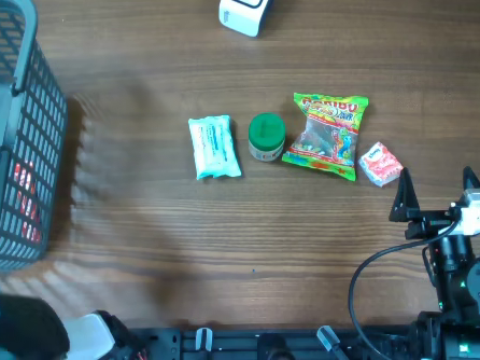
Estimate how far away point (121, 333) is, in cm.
70.3
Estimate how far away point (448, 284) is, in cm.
66.2
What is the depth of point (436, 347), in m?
0.64
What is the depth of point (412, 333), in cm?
72.1
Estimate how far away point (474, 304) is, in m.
0.59
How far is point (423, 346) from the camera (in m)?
0.71
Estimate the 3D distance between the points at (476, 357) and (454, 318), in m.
0.05
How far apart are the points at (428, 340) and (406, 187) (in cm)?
20.8
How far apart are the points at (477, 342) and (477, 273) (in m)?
0.11
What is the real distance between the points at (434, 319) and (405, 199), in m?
0.16
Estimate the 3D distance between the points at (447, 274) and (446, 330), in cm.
7.3
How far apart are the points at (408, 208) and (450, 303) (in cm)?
13.5
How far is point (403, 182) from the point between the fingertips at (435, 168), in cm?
5.6
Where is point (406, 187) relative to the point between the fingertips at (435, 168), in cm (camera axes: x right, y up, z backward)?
-5.5, -2.6, 3.5
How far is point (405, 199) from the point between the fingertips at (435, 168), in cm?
9.1
